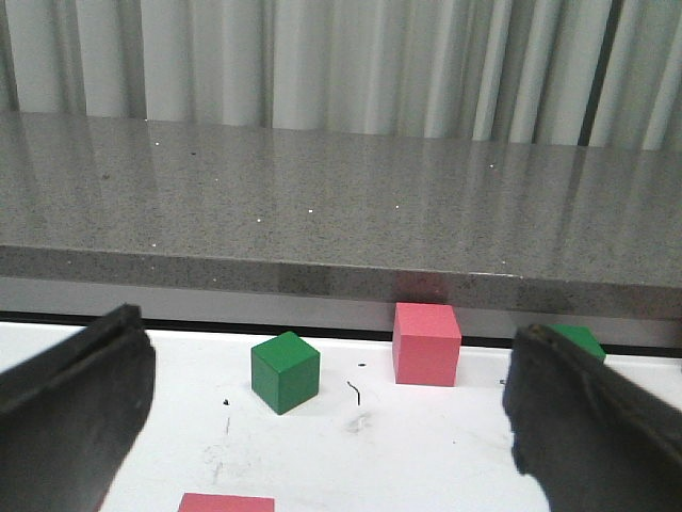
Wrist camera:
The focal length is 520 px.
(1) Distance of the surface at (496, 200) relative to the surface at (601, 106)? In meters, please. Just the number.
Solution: 0.514
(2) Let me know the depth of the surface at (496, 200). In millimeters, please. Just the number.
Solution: 787
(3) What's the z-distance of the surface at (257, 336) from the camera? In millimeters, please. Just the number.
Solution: 595
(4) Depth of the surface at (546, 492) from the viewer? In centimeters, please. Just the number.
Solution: 9.2
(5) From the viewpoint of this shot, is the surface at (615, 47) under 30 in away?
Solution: No
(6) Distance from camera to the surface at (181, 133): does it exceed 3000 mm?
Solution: No
